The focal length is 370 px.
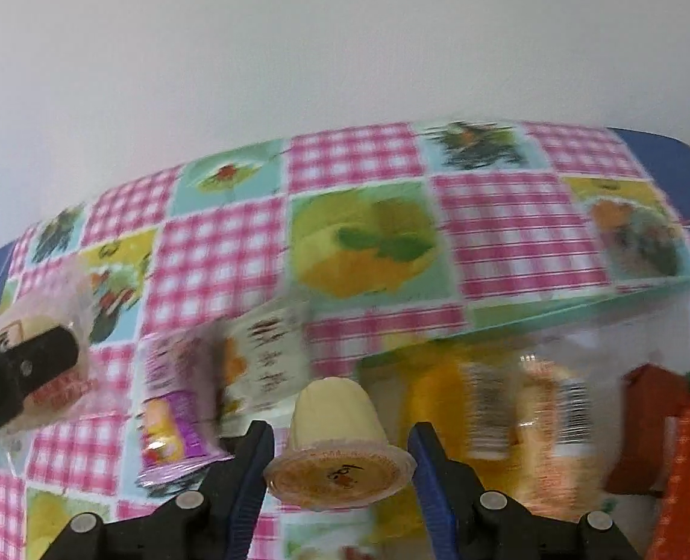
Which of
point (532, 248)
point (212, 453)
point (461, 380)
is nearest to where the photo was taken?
point (461, 380)

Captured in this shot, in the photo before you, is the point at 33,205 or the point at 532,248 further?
the point at 33,205

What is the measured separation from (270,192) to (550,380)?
271 millimetres

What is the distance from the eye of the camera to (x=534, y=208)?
0.903 ft

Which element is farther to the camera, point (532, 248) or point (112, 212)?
point (112, 212)

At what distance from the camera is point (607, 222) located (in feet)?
0.849

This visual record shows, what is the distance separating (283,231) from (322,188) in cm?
5.5

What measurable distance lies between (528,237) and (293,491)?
0.242m

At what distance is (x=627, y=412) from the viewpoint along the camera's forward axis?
16.5 centimetres

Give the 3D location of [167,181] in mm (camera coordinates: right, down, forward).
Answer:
(-191, -113, 365)

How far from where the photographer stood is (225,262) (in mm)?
289

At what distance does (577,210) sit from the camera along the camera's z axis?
0.885 ft

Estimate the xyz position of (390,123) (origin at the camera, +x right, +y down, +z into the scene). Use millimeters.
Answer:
(48, -165, 364)

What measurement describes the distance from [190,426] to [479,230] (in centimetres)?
23.9

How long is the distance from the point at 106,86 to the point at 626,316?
0.510 meters

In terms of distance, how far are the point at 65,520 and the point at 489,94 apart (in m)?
0.551

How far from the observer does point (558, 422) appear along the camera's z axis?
14.7 cm

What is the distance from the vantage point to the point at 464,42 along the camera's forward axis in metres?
0.298

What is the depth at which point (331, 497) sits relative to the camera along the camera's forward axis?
0.110 m

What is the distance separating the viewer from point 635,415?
0.155 meters

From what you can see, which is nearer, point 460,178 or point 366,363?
point 366,363

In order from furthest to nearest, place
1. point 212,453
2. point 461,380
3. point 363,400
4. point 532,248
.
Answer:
point 532,248, point 212,453, point 461,380, point 363,400

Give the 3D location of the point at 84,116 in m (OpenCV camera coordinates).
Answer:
(-0.288, -0.198, 0.315)
